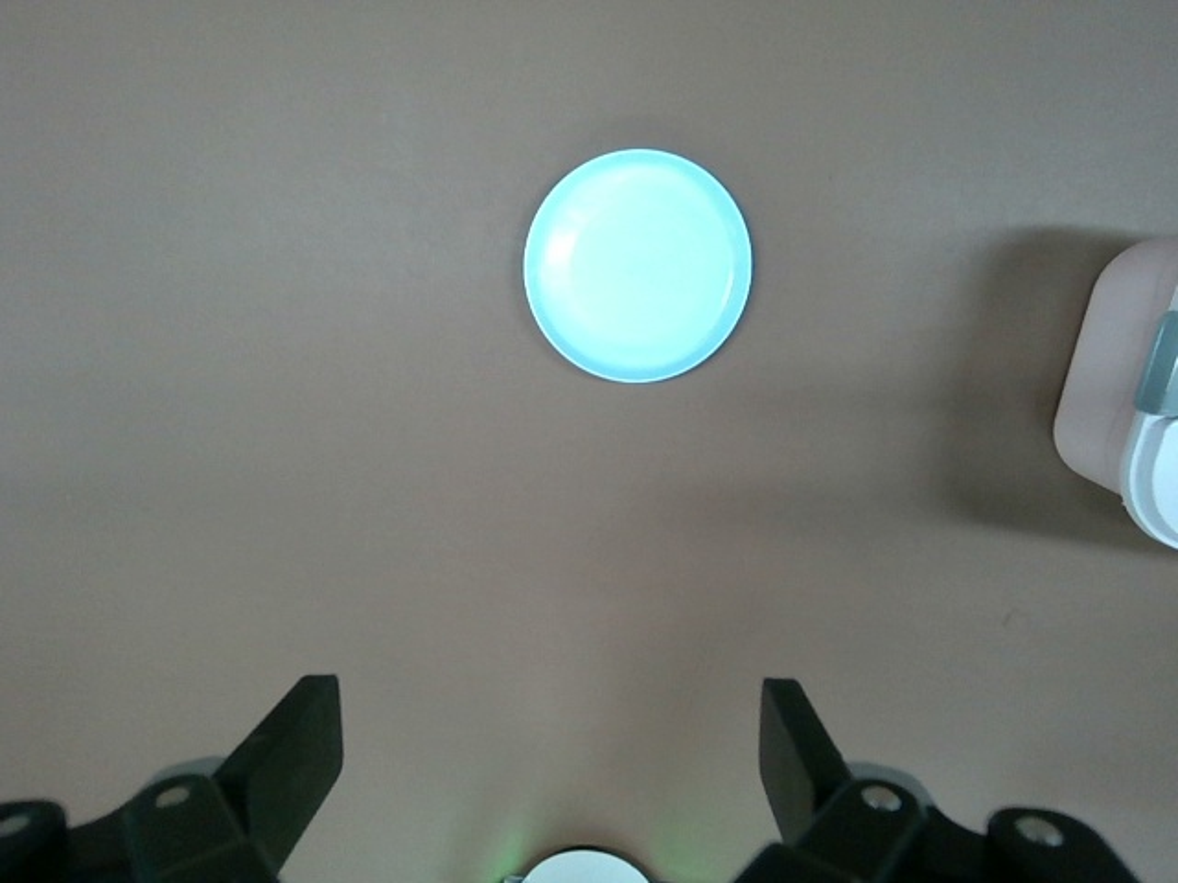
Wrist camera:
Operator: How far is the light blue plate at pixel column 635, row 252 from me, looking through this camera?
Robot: 58.9cm
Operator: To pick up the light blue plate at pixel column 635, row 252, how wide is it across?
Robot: 18.5cm
